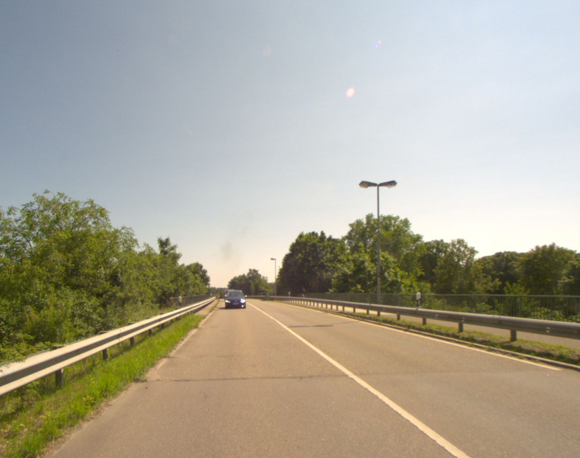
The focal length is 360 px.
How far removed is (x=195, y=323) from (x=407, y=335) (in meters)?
9.69

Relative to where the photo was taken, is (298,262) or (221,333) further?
(298,262)

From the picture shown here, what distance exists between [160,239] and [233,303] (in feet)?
26.6

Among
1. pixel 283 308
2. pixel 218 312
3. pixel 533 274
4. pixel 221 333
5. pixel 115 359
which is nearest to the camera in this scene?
pixel 115 359

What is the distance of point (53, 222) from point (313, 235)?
4835 centimetres

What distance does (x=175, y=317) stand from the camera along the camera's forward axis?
13474 millimetres

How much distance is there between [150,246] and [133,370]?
14764 millimetres

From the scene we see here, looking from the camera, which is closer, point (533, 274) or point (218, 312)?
point (218, 312)

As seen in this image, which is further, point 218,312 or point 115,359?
point 218,312

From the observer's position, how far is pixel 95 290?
14.3 m

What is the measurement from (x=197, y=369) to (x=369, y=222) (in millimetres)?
70166

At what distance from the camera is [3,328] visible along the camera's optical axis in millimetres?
9897

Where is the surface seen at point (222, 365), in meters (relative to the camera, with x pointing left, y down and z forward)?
(1.51, 2.99, 7.44)

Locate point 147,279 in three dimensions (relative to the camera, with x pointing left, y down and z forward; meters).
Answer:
(7.41, 2.52, 17.53)

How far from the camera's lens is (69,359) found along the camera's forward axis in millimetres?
4515

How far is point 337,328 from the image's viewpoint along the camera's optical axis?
11.7 m

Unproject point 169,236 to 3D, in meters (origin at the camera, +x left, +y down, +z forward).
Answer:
(9.93, 0.57, 28.45)

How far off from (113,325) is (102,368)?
19.9 ft

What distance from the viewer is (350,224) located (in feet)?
262

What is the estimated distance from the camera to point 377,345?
854 cm

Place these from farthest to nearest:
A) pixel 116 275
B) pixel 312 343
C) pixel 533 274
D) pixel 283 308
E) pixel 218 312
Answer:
pixel 533 274 > pixel 218 312 > pixel 283 308 > pixel 116 275 > pixel 312 343

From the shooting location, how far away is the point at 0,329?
10.1 m

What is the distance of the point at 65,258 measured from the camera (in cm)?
1423
